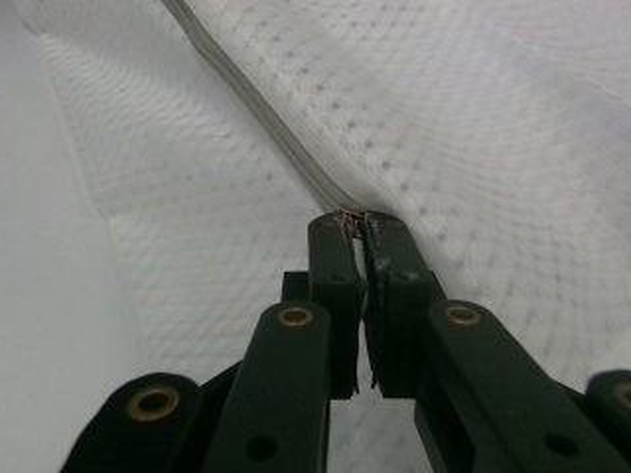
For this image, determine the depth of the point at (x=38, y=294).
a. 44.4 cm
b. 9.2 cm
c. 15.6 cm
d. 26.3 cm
c
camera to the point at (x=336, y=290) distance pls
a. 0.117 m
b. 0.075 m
b
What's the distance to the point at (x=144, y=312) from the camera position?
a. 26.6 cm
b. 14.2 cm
b
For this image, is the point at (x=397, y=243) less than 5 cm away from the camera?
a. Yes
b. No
b
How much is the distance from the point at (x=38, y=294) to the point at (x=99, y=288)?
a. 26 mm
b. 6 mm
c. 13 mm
a
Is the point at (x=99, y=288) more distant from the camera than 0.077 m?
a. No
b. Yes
b
